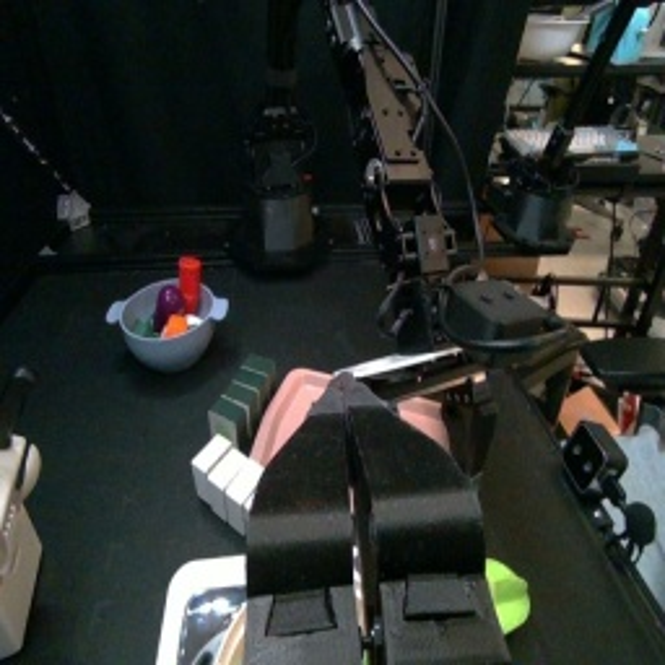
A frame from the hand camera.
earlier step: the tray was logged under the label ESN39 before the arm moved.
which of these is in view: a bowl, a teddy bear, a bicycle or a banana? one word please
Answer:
bowl
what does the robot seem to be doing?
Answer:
sorting or moving tabletop items
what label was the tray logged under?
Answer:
it was ESN39
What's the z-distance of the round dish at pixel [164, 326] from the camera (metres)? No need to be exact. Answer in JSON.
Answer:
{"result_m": 0.53}
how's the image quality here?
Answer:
it's a bit soft and grainy, but the main objects are easy to make out.
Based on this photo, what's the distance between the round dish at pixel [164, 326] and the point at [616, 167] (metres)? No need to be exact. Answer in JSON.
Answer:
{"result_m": 1.18}
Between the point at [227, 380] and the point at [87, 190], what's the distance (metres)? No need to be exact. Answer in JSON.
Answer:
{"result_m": 0.57}
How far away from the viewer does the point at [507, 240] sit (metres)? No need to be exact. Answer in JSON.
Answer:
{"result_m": 0.83}
